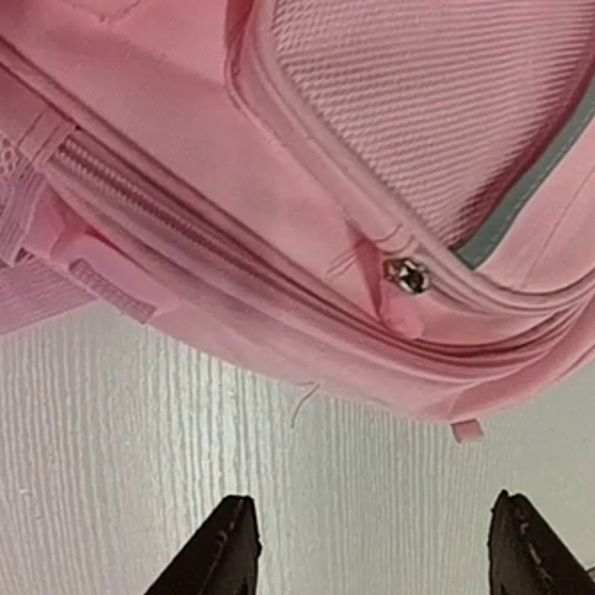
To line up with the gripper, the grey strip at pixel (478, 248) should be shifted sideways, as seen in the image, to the left.
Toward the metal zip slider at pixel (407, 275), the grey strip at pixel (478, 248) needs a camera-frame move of 2.1 centimetres to the left, 0.7 centimetres down and 0.5 centimetres back.
